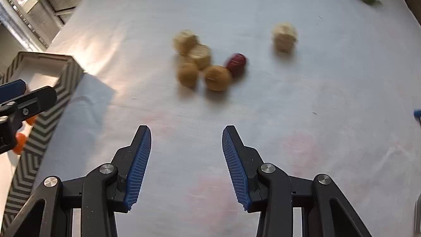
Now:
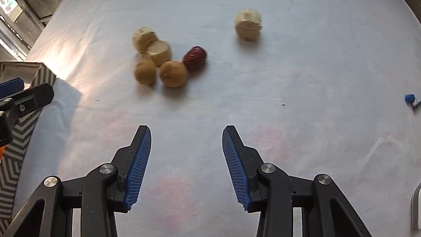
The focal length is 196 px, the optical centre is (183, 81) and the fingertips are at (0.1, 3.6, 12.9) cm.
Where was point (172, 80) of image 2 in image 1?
[217, 84]
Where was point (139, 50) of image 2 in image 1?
[180, 52]
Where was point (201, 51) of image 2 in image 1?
[243, 58]
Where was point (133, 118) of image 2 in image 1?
[174, 119]
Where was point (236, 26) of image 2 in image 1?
[275, 37]
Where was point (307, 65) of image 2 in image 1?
[334, 78]
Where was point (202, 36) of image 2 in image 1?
[239, 43]
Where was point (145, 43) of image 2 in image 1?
[186, 45]
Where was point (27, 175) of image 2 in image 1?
[47, 171]
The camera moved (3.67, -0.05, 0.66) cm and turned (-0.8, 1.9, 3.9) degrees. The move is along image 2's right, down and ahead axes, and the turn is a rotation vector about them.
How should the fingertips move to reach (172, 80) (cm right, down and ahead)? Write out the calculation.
Match in image 1: (217, 84)
Lens distortion: small
With the camera's turn undone = (217, 84) rotated by (0.8, -1.9, -3.9) degrees = (210, 79)
Parallax in x = 210 − 172 = 38 px
Pixels from centre = 210 − 183 = 27 px
Depth = (focal length × move right − pixels from centre × move ahead) / parallax = (196 × 3.67 − 27 × 0.66) / 38 = (719.32 − 17.82) / 38 = 701.5 / 38 = 18.5 cm
Right of the camera = (x − centre x) × depth / focal length = (172 − 183) × 18.5 / 196 = -1.0 cm
Down from the camera = (y − centre y) × depth / focal length = (80 − 81) × 18.5 / 196 = -0.1 cm
Offset = (right, down, depth) − fingertips = (-1.0, -0.1, 18.5) − (0.1, 3.6, 12.9) = (-1.1, -3.7, 5.6) cm
Would the fingertips close on that exact spot? no
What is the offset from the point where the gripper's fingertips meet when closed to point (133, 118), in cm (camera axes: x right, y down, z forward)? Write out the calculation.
Match in image 1: (174, 119)
Lens distortion: small
With the camera's turn undone = (174, 119) rotated by (0.8, -1.9, -3.9) degrees = (170, 117)
Parallax in x = 170 − 133 = 37 px
Pixels from centre = 170 − 183 = -13 px
Depth = (focal length × move right − pixels from centre × move ahead) / parallax = (196 × 3.67 − (-13) × 0.66) / 37 = (719.32 − (-8.58)) / 37 = 727.9 / 37 = 19.7 cm
Right of the camera ≈ -5.2 cm
Down from the camera ≈ 3.9 cm
Offset = (right, down, depth) − fingertips = (-5.2, 3.9, 19.7) − (0.1, 3.6, 12.9) = (-5.3, 0.3, 6.8) cm
Would the fingertips close on that exact spot? no
